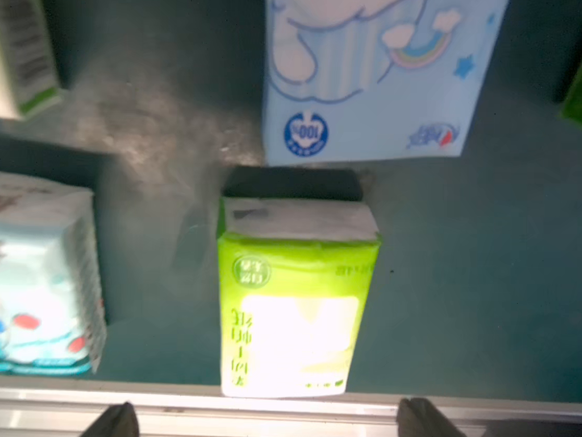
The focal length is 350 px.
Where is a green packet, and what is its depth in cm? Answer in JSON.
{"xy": [296, 249], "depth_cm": 10.7}
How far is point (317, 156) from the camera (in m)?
0.094
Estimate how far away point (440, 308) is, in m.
0.160
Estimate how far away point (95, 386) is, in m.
0.182
